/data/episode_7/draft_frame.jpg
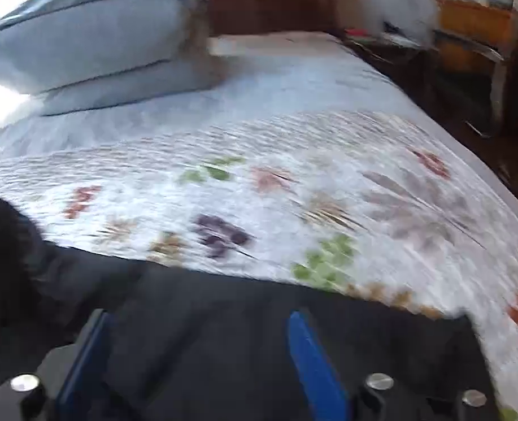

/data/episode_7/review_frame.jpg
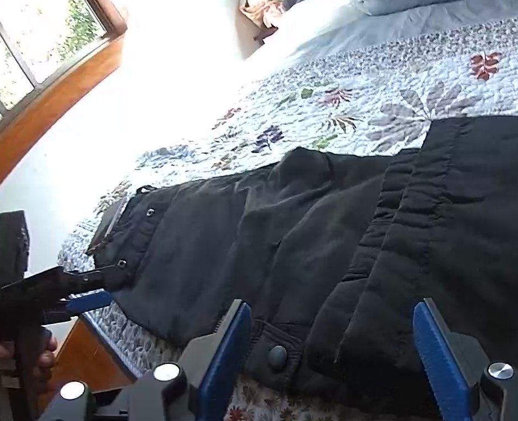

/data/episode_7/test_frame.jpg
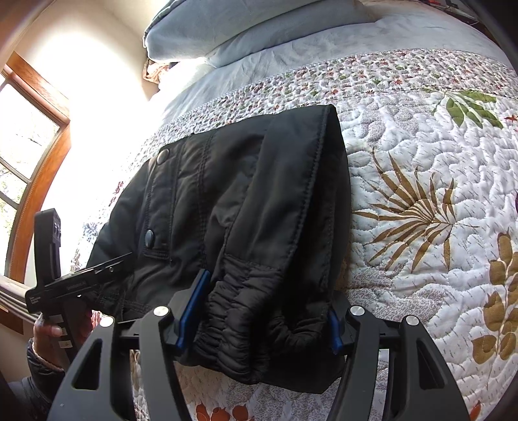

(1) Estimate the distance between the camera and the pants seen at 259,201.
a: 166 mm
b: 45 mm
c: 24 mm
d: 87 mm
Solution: d
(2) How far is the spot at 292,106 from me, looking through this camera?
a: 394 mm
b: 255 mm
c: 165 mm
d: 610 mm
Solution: b
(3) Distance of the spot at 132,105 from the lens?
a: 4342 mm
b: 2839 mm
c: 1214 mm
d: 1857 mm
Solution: c
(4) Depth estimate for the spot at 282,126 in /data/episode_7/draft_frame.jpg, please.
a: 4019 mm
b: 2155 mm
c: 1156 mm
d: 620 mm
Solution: d
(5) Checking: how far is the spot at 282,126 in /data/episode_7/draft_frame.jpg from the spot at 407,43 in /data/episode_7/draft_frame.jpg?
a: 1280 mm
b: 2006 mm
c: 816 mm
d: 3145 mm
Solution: a
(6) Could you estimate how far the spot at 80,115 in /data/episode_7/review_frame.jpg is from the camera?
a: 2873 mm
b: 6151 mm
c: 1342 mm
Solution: c
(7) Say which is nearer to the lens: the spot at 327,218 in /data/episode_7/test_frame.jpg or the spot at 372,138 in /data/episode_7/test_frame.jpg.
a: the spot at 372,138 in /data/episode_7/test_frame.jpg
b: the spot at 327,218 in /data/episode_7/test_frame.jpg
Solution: b
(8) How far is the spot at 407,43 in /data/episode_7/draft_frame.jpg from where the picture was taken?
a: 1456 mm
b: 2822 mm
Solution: a
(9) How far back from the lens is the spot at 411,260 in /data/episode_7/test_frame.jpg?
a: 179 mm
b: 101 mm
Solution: b
